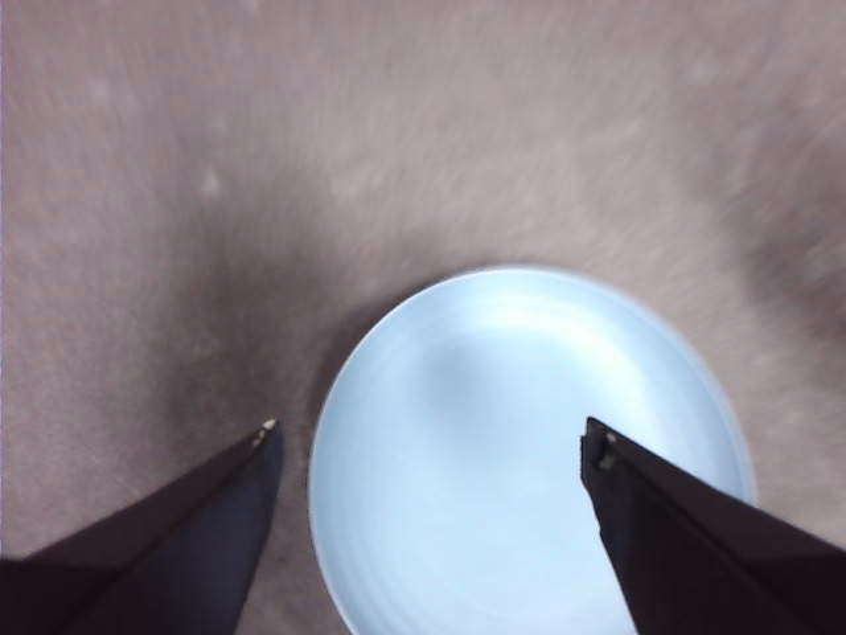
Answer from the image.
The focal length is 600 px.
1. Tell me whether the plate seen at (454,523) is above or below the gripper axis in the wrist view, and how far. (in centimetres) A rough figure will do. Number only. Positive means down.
11
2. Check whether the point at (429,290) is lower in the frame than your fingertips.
no
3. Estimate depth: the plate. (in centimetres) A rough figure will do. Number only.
28
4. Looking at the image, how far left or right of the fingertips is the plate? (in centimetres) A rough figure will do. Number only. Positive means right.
1
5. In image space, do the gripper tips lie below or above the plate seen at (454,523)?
above
